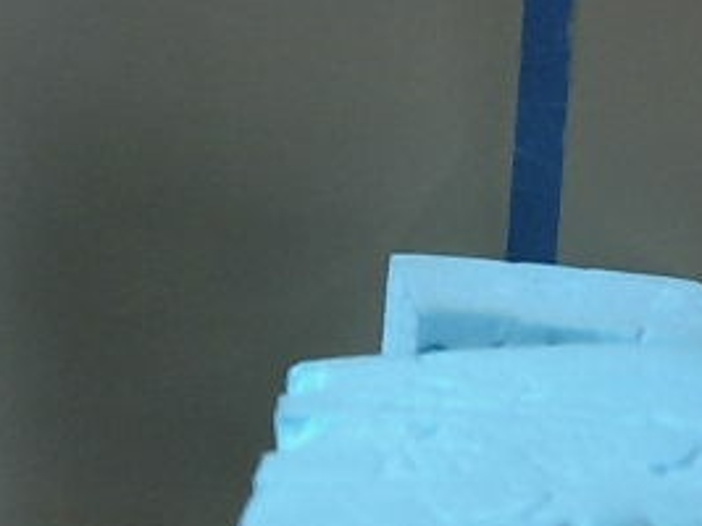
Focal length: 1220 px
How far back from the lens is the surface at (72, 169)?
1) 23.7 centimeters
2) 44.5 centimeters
1) 23.7 centimeters
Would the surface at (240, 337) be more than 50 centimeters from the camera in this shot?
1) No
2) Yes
1) No
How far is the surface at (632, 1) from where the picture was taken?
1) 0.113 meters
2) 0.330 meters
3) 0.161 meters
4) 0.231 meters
4) 0.231 meters
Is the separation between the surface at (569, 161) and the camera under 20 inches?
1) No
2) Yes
2) Yes
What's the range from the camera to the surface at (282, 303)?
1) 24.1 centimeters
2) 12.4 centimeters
1) 24.1 centimeters
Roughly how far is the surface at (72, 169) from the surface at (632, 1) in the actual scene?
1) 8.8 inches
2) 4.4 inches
2) 4.4 inches
